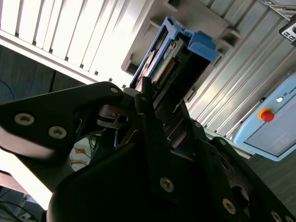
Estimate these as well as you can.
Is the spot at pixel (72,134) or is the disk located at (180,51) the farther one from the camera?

disk located at (180,51)

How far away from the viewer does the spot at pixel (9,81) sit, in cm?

139.3

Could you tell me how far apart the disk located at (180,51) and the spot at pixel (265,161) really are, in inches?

84.2

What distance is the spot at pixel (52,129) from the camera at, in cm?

7.0

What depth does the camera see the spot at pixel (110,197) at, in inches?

2.4

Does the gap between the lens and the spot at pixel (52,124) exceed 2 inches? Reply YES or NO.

YES

